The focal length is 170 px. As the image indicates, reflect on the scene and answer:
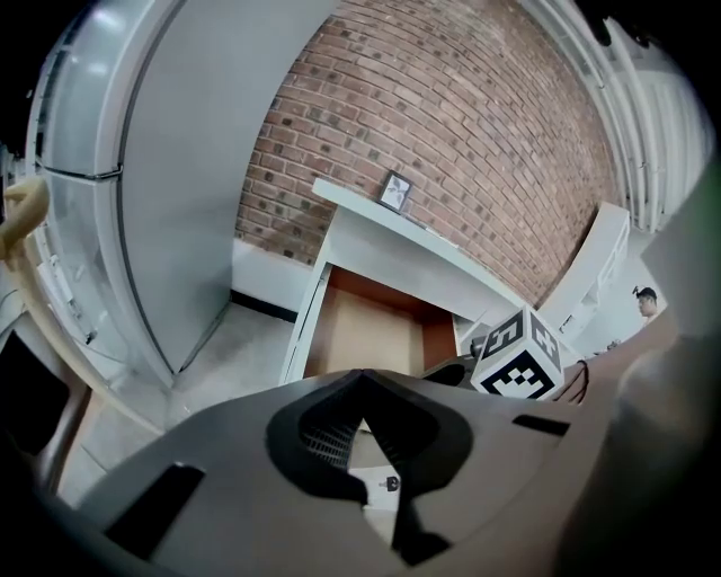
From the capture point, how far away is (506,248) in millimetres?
804

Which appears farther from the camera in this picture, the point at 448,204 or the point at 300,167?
the point at 448,204

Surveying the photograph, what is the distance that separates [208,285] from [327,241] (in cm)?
65.6

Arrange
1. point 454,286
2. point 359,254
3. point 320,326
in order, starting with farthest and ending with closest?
point 320,326
point 454,286
point 359,254

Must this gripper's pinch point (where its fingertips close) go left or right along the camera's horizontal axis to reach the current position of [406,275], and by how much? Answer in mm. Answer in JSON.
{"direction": "right", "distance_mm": 57}

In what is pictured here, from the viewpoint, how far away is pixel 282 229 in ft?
2.28

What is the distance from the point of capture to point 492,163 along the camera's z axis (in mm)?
565

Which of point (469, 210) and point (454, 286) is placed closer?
point (454, 286)

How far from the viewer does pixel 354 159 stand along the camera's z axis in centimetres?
56.9

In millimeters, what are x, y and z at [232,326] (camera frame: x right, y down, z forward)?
(-617, 178, 704)

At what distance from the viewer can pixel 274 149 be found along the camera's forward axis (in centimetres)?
51.5

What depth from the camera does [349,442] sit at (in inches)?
3.24

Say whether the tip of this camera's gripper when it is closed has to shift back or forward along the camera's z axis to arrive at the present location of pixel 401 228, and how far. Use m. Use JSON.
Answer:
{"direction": "forward", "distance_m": 0.034}

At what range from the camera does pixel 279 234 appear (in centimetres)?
70.9

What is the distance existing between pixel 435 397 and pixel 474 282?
9.20 inches

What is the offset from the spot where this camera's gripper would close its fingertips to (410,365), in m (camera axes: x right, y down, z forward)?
(0.106, 0.120, 0.250)

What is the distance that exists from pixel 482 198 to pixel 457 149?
10.36 inches

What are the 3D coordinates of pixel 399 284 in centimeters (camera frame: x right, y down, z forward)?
(5.7, -0.7, 24.6)

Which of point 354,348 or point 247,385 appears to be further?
point 247,385

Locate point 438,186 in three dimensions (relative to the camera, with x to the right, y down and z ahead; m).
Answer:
(0.339, -0.446, 0.634)

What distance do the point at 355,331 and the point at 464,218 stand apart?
2.511ft

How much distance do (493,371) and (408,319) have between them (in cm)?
30.3

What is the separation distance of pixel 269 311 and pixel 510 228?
1413 mm

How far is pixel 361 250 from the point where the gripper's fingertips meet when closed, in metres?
0.14

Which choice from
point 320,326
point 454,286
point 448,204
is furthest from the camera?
point 448,204

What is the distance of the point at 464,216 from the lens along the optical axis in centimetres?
70.9

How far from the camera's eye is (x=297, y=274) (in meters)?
0.79
